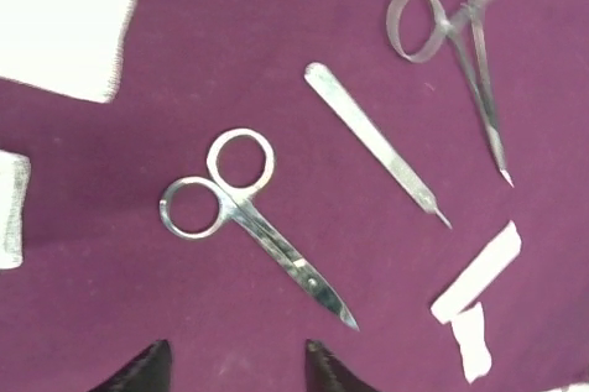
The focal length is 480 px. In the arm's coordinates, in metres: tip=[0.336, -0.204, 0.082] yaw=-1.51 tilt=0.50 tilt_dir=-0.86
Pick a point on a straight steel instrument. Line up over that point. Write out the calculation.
Straight steel instrument: at (376, 144)
Spot straight below the gripper: (181, 249)
Gap right in the picture ≈ 0.091 m
Gap up in the picture ≈ 0.034 m
Picture right, in the arm's axes = (cos(yaw), sin(yaw)) = (cos(-1.51), sin(-1.51)) = (0.061, -0.998)
Picture up, in the arm's axes = (-sin(yaw), cos(yaw)) = (0.998, 0.061)
Move = gap right * picture right + gap up * picture up = 0.091 * (0.061, -0.998) + 0.034 * (0.998, 0.061) = (0.039, -0.089) m
Target = tip + move = (0.336, -0.204) + (0.039, -0.089) = (0.375, -0.293) m
Length of the move = sqrt(0.039^2 + (-0.089)^2) = 0.097 m
Lined up already (within 0.02 m)? 0.097 >= 0.02, so no
